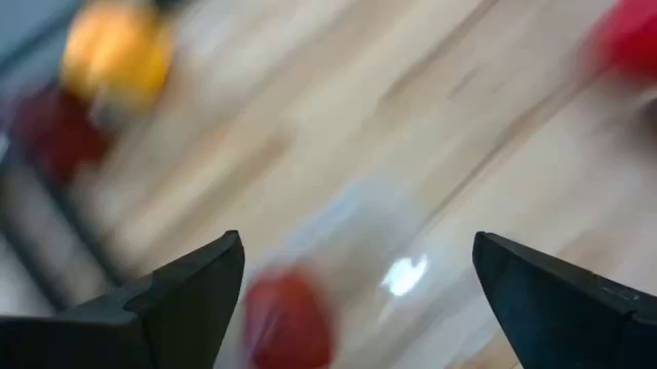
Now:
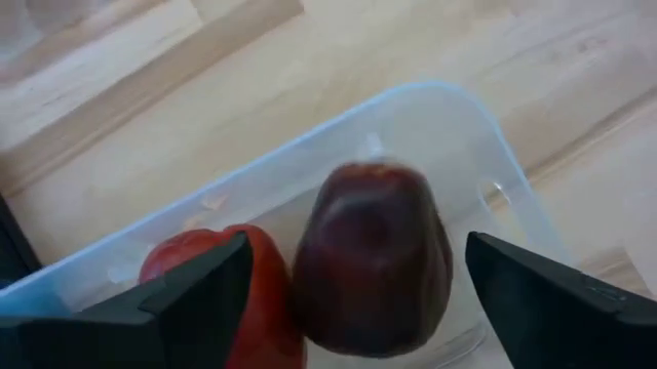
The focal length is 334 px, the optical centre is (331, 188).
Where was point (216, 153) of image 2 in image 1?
[253, 243]
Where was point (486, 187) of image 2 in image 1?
[411, 229]
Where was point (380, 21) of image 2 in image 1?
[331, 150]
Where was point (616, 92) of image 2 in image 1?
[468, 161]
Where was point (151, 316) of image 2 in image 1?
on the gripper
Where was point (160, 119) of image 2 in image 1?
[217, 230]
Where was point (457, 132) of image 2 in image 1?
[387, 202]
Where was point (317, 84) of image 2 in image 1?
[304, 191]
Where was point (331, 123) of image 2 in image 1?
[316, 212]
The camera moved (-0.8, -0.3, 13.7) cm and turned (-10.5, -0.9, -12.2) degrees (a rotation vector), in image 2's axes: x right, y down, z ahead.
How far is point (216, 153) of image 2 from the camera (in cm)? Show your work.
Match in image 1: (253, 243)
Lens distortion: small
Without the rotation = (253, 243) rotated by (10.5, 0.9, 12.2) degrees = (256, 165)
Parallax in x = 256 − 216 = 40 px
Pixels from centre = 256 − 331 = -75 px
Depth = (focal length × move right − pixels from centre × move ahead) / parallax = (334 × (-0.8) − (-75) × 13.7) / 40 = (-267.2 − (-1027.5)) / 40 = 760.3 / 40 = 19.0 cm
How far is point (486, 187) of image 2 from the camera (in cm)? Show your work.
Match in image 1: (411, 229)
Lens distortion: small
Without the rotation = (411, 229) rotated by (10.5, 0.9, 12.2) degrees = (412, 184)
Parallax in x = 412 − 486 = -74 px
Pixels from centre = 412 − 331 = 81 px
Depth = (focal length × move right − pixels from centre × move ahead) / parallax = (334 × (-0.8) − 81 × 13.7) / (-74) = (-267.2 − 1109.7) / (-74) = -1376.9 / (-74) = 18.6 cm
